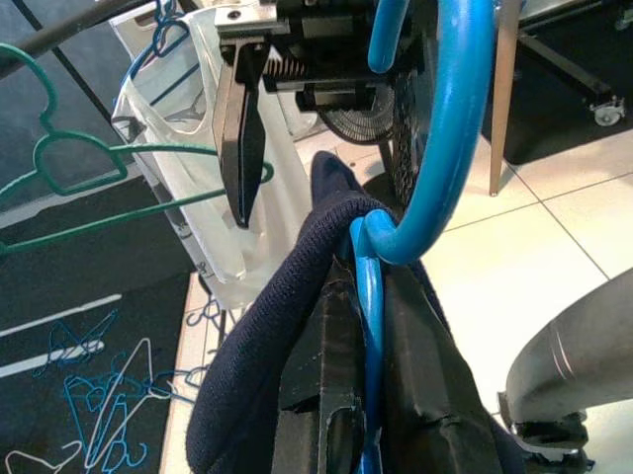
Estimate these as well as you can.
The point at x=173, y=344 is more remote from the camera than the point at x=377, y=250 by 111.2cm.
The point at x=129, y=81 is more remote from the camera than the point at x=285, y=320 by 55.5cm.
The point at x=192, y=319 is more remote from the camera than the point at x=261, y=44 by 106.8cm.
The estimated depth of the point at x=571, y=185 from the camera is 108.9cm.
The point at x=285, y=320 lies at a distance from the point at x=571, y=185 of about 121.7cm.
